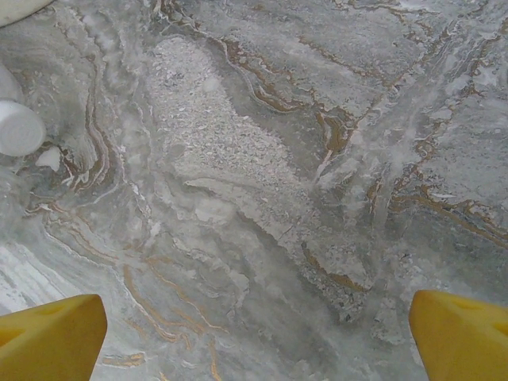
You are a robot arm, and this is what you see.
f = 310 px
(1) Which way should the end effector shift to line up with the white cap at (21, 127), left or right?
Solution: left
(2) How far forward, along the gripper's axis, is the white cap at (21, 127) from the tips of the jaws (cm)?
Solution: 11.7 centimeters
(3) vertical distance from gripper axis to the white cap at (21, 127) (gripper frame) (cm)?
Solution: up by 2.7 centimeters
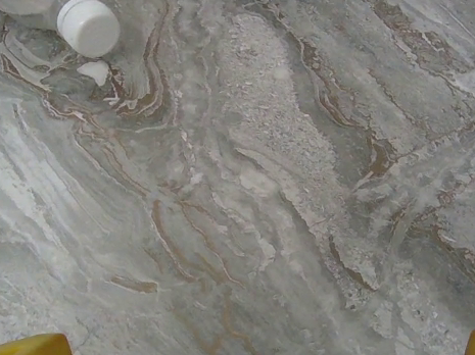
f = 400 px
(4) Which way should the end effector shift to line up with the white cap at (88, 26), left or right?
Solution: left
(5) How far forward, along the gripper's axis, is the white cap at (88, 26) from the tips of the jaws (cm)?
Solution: 17.8 centimeters
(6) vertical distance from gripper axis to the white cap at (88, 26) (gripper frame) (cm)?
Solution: up by 6.6 centimeters
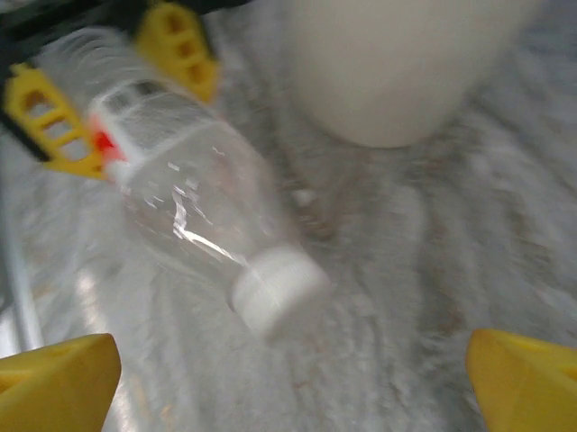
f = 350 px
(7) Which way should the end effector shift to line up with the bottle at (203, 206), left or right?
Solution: left
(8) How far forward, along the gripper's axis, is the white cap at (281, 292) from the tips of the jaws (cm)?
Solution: 2.1 centimeters
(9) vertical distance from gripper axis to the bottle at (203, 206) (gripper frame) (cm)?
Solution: up by 2.1 centimeters
